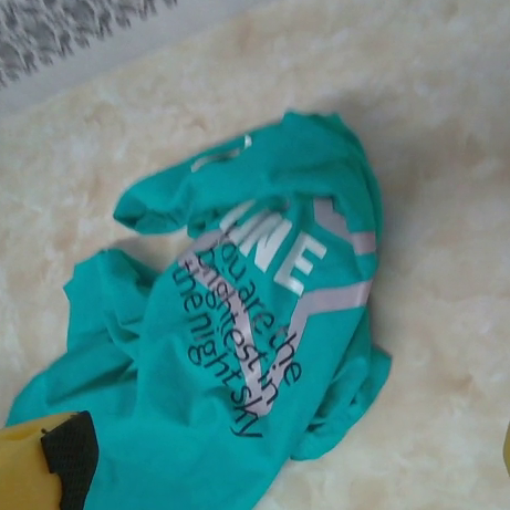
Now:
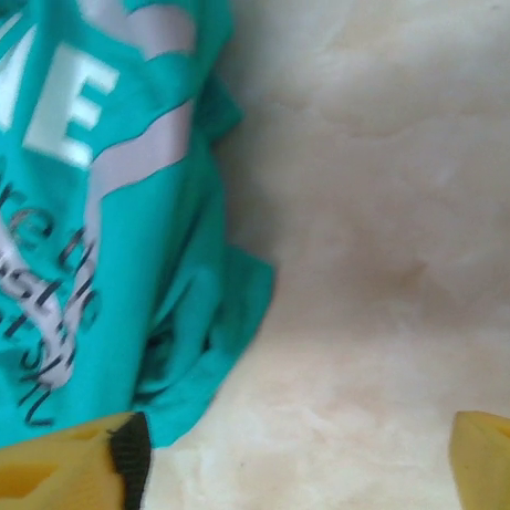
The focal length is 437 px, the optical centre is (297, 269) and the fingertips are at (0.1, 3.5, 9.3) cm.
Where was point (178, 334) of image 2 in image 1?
[338, 393]
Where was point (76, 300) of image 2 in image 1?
[280, 366]
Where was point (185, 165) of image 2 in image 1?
[364, 306]
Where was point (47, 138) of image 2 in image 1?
[283, 276]
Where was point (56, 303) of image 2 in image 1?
[260, 365]
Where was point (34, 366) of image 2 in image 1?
[240, 401]
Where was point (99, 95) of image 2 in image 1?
[313, 258]
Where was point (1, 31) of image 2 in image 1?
[244, 205]
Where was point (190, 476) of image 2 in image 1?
[317, 488]
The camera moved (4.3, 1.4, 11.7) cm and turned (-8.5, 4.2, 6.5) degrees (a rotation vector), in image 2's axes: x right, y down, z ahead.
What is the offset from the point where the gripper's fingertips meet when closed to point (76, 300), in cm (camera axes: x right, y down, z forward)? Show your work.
Same point in image 1: (280, 366)
Lens distortion: small
With the camera's turn undone = (280, 366) rotated by (8.5, -4.2, -6.5) degrees = (256, 303)
Disparity in x = 256 - 76 = 180 px
Pixels from centre = 256 - 297 = -41 px
Depth = (focal length × move right - pixels from centre × move ahead) / disparity = (437 × 4.3 - (-41) × 11.7) / 180 = (1879.1 - (-479.7)) / 180 = 2358.8 / 180 = 13.1 cm
Right of the camera = (x - centre x) × depth / focal length = (76 - 297) × 13.1 / 437 = -6.6 cm
Down from the camera = (y - centre y) × depth / focal length = (300 - 269) × 13.1 / 437 = 0.9 cm
Offset = (right, down, depth) - fingertips = (-6.6, 0.9, 13.1) - (0.1, 3.5, 9.3) = (-6.7, -2.6, 3.8) cm
Between the fingers? no
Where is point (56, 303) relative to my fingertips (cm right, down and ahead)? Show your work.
Same point in image 1: (260, 365)
Lens distortion: small
With the camera's turn undone = (260, 365) rotated by (8.5, -4.2, -6.5) degrees = (236, 305)
Disparity in x = 236 - 56 = 180 px
Pixels from centre = 236 - 297 = -61 px
Depth = (focal length × move right - pixels from centre × move ahead) / disparity = (437 × 4.3 - (-61) × 11.7) / 180 = (1879.1 - (-713.7)) / 180 = 2592.8 / 180 = 14.4 cm
Right of the camera = (x - centre x) × depth / focal length = (56 - 297) × 14.4 / 437 = -7.9 cm
Down from the camera = (y - centre y) × depth / focal length = (303 - 269) × 14.4 / 437 = 1.1 cm
Offset = (right, down, depth) - fingertips = (-7.9, 1.1, 14.4) - (0.1, 3.5, 9.3) = (-8.0, -2.4, 5.1) cm
Between the fingers? no
